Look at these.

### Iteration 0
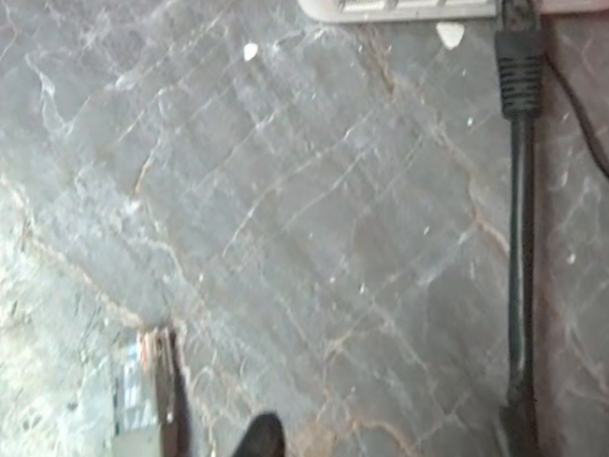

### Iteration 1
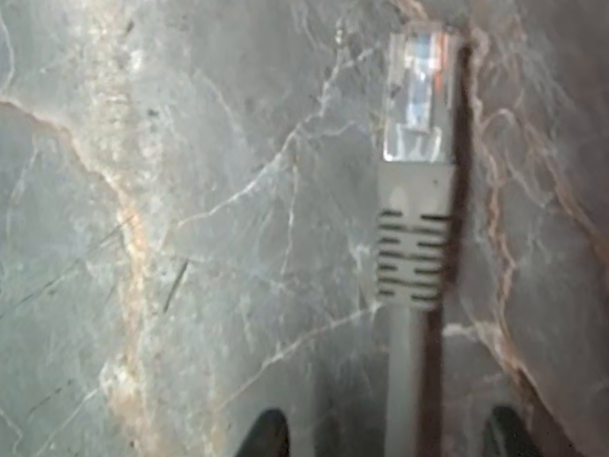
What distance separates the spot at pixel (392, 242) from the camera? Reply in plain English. It's 4.1 inches away.
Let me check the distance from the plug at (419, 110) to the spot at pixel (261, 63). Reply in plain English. Roughly 1.2 inches.
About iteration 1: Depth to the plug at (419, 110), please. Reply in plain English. Roughly 3.9 inches from the viewpoint.
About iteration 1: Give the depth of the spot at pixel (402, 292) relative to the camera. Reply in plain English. About 4.2 inches from the camera.
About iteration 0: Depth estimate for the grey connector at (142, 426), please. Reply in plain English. Estimated at 6.7 inches.
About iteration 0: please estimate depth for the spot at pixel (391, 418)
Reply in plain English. Estimated at 7.0 inches.
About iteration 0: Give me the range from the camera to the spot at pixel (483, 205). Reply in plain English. Around 7.2 inches.
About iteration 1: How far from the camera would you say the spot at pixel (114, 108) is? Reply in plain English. About 4.5 inches from the camera.
